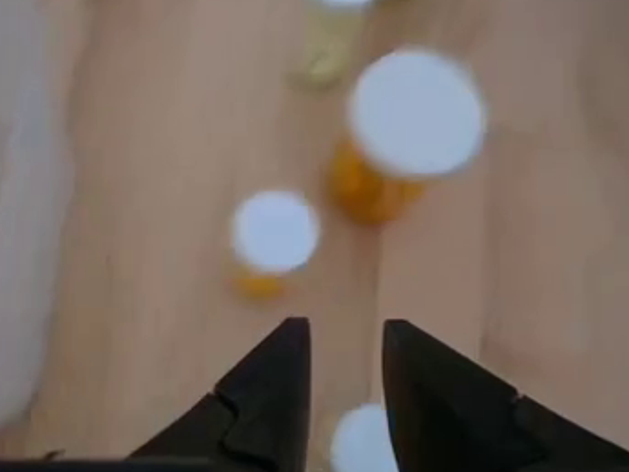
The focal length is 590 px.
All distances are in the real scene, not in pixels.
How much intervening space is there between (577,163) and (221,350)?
0.192m

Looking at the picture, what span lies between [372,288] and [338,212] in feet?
0.120

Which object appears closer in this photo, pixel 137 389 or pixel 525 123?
pixel 137 389

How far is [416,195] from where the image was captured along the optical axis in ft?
0.806

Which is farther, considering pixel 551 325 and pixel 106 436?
pixel 551 325

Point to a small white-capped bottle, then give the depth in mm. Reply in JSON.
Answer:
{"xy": [365, 451], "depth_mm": 226}

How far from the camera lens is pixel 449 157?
0.659ft

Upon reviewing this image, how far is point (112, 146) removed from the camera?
248mm

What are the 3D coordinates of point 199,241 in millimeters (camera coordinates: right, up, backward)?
(-48, -2, -245)

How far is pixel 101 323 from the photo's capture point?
0.229m

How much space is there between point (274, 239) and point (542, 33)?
7.99 inches

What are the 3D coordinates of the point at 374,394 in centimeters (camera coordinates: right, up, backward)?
(2.5, -6.6, -24.4)

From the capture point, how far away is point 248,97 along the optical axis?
10.45 inches

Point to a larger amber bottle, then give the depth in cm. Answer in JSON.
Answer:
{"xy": [412, 119], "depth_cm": 20.2}

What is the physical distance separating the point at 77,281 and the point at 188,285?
0.044 m

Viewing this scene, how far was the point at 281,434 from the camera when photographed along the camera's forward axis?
69 millimetres

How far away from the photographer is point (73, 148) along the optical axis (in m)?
0.244

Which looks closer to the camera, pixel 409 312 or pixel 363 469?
pixel 363 469

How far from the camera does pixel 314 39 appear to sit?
0.261 m
